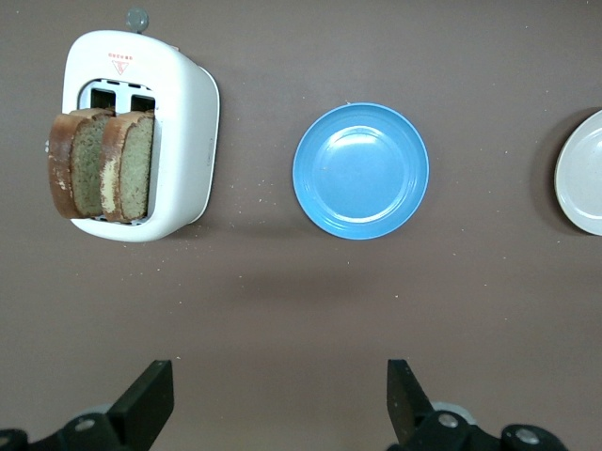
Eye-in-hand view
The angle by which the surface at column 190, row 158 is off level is 88°.
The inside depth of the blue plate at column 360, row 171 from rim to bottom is 1.9cm.
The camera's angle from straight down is 11°.
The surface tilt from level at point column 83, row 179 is 89°.
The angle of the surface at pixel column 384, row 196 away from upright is 86°.
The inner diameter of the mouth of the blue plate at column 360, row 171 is 18.7cm.
